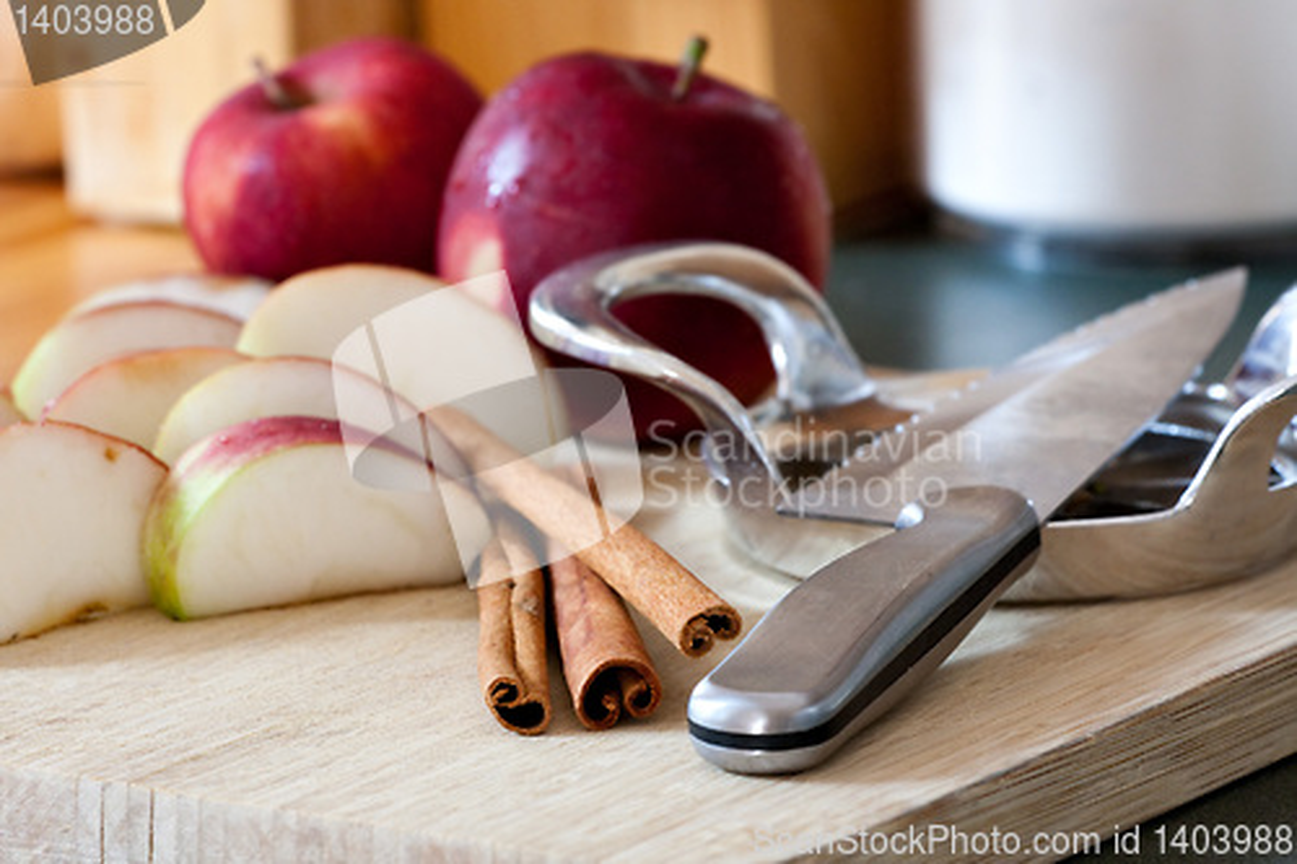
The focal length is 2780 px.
- I'm wondering whether the apple slice at (294, 522) is less wide than 5 cm.
Options: Yes | No
- Yes
- Which is closest to the camera between the cinnamon stick at (595, 538) and the whole red apple at (636, 193)?
Options: the whole red apple | the cinnamon stick
- the cinnamon stick
- Does the whole red apple at (636, 193) surpass 10 cm in width?
Options: Yes | No
- No
- Please work out how wide the cinnamon stick at (595, 538) is. A rough figure will do.
- 1 cm.
